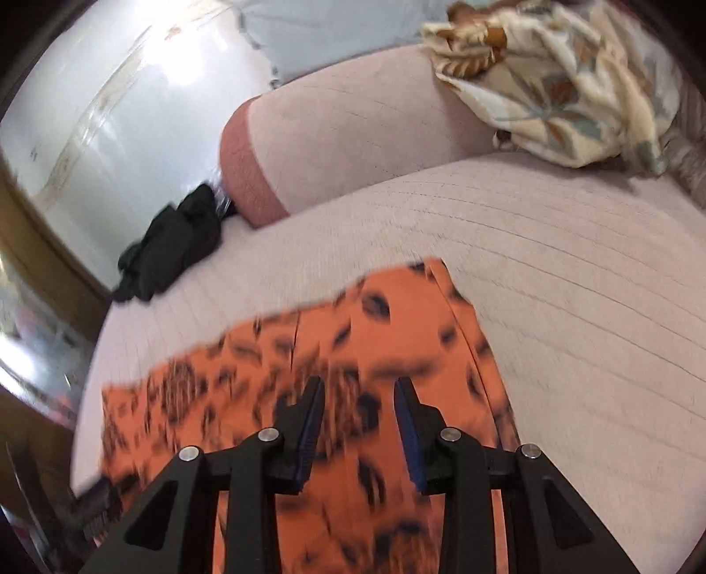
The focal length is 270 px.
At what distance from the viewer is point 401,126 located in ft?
1.07

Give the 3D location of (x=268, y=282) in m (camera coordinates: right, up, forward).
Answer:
(-0.114, 0.034, 0.338)

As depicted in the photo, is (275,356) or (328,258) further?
(328,258)

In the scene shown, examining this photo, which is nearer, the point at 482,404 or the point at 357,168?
the point at 482,404

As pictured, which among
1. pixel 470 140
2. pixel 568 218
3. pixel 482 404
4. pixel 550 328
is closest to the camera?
pixel 482 404

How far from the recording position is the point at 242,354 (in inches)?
9.39

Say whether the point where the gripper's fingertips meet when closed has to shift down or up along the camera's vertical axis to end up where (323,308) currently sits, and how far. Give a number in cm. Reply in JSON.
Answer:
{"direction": "up", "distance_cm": 3.7}

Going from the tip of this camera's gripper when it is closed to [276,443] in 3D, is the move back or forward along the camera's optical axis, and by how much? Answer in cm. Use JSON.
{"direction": "back", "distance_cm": 5.6}

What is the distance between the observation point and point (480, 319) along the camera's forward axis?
0.696 feet

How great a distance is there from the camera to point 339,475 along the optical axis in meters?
0.15

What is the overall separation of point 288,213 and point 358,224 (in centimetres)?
12.7

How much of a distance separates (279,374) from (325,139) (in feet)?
1.09

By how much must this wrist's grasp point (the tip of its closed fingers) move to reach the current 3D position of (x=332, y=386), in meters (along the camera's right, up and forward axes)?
(-0.019, -0.018, 0.055)

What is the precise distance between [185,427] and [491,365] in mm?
266

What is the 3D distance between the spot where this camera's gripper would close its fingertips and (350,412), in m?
0.05

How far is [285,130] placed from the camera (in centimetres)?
34.2

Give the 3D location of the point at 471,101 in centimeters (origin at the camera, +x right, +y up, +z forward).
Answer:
(16.0, 29.2, 27.5)

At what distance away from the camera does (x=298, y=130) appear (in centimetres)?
34.1

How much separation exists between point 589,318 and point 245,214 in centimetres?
49.5

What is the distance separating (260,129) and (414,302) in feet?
1.25

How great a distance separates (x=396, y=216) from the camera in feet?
1.10

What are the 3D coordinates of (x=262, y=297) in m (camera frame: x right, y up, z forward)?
(-0.118, 0.014, 0.324)

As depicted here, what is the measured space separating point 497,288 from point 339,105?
34.0cm

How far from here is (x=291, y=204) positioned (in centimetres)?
39.5

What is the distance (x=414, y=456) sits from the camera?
75 mm

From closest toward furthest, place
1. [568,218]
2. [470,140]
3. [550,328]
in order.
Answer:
[550,328]
[568,218]
[470,140]

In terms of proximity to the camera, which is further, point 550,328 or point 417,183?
point 417,183
